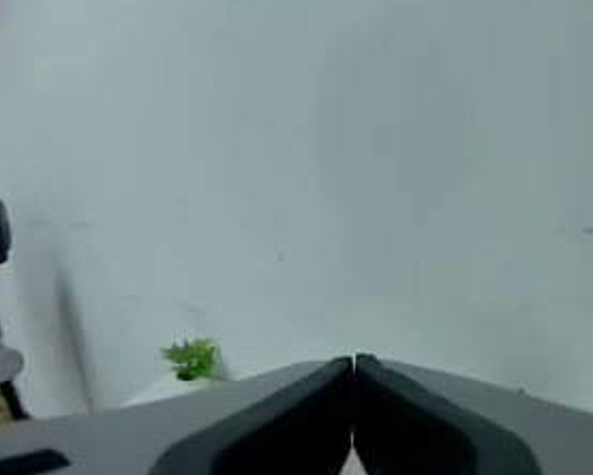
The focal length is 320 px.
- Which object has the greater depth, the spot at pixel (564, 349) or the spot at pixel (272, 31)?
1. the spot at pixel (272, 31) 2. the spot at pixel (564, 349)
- 1.
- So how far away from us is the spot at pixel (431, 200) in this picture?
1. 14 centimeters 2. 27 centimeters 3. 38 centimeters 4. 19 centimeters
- 3.
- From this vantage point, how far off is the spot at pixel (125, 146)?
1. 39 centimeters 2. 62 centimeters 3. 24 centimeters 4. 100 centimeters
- 2.
